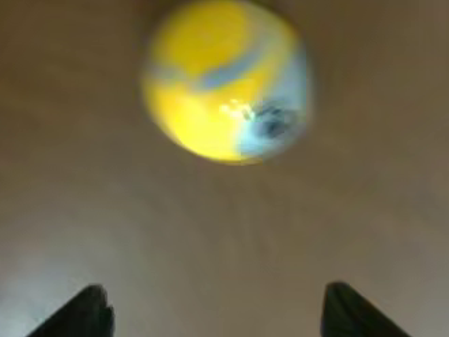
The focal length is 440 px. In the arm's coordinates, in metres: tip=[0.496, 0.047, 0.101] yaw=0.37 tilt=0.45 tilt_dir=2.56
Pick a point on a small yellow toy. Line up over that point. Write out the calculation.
Small yellow toy: pixel (226, 76)
Spot straight below the gripper: (283, 203)
Offset right in the image ≈ -0.015 m
Offset up in the image ≈ 0.054 m
Image right, in the arm's axes = (cos(yaw), sin(yaw)) = (cos(0.37), sin(0.37)) = (0.932, 0.362)
Image up, in the arm's axes = (-sin(yaw), cos(yaw)) = (-0.362, 0.932)
Move = offset right * image right + offset up * image up = -0.015 * (0.932, 0.362) + 0.054 * (-0.362, 0.932) = (-0.034, 0.045) m
Target = tip + move = (0.496, 0.047) + (-0.034, 0.045) = (0.462, 0.092) m
Length of the move = sqrt((-0.034)^2 + 0.045^2) = 0.056 m
Lined up before the move (within 0.02 m)? 0.056 >= 0.02, so no
